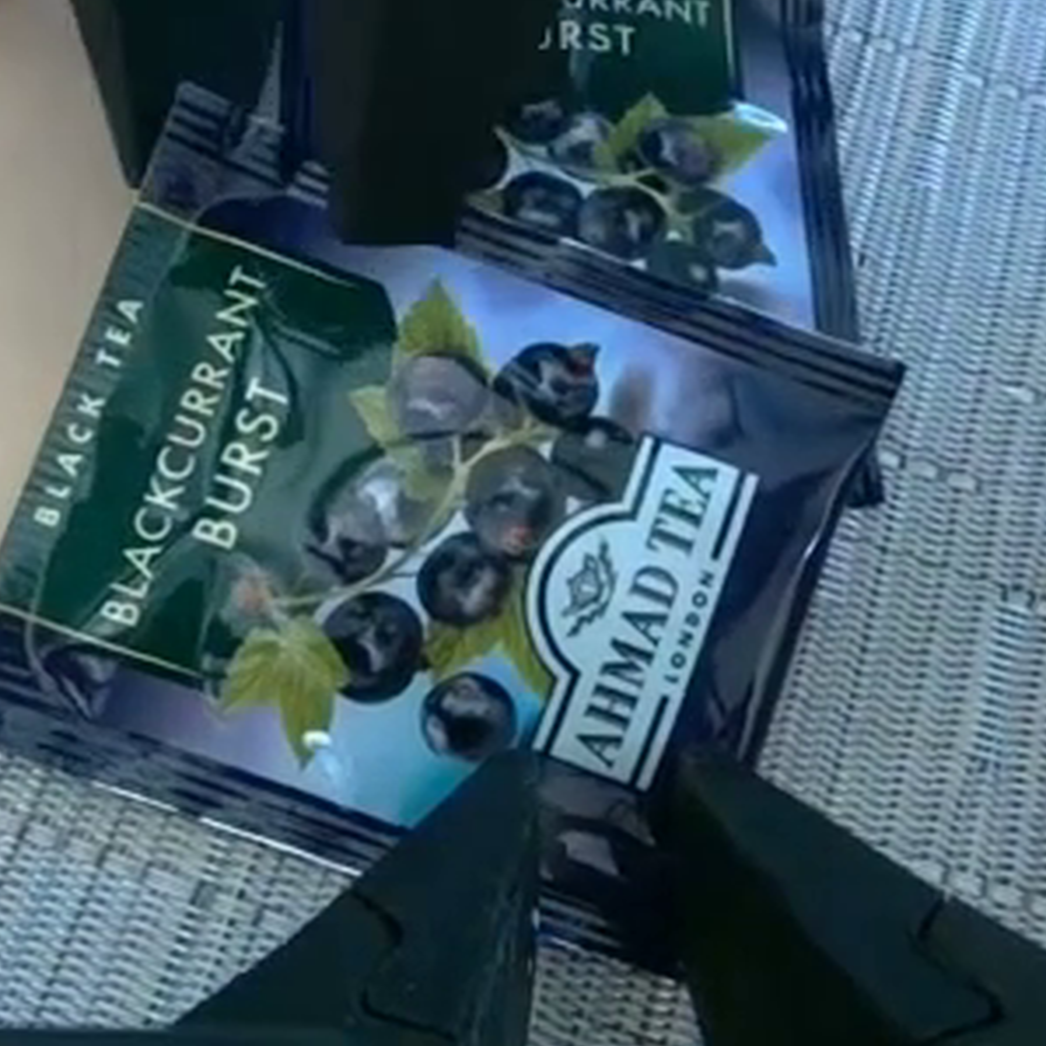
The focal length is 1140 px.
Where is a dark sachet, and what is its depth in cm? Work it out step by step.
Pixel: (428, 512)
Opposite edges: (60, 408), (778, 685)
Apparent size = √((778 - 60)² + (685 - 408)²) = 770 px
Physical size ≈ 7.0 cm
Depth = focal length × physical size / apparent size = 1140 × 7.0 / 770 = 10.4 cm
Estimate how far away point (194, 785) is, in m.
0.099
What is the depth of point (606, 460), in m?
0.104
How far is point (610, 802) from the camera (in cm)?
10.0
